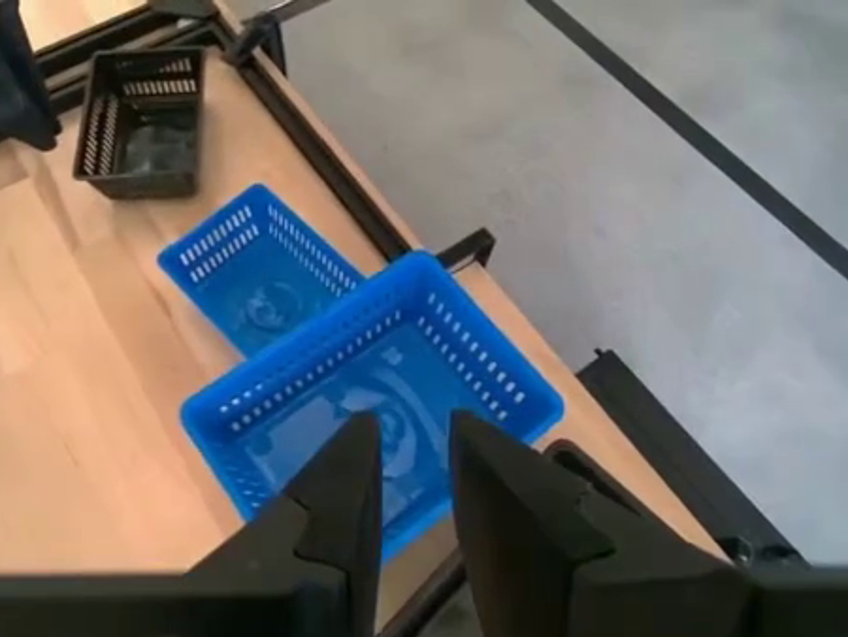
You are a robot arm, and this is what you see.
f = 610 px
[request] Where along the depth axis is the blue basket at pixel [404, 355], counting from the camera in millimetres?
[reply] 348 mm
[request] Is the gripper pointing at the blue basket at pixel [404, 355] tightly enough, meaning within 30 mm? (yes/no)
[reply] no
